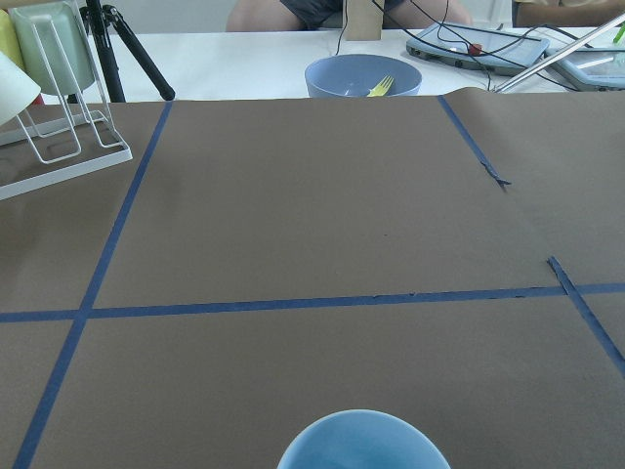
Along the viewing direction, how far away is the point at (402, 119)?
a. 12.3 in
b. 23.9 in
b.
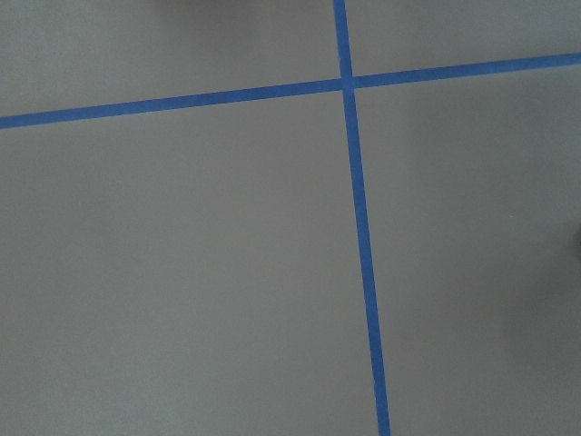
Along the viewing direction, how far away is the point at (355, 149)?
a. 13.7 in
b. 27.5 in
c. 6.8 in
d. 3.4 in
a.
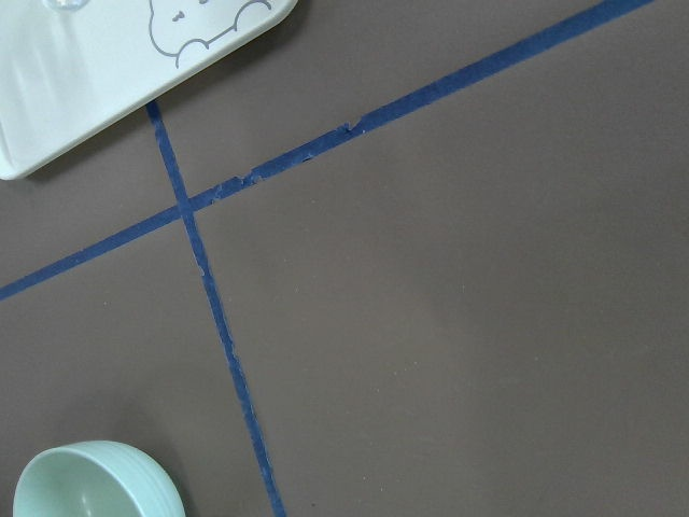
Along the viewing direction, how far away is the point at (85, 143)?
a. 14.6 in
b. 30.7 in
a.
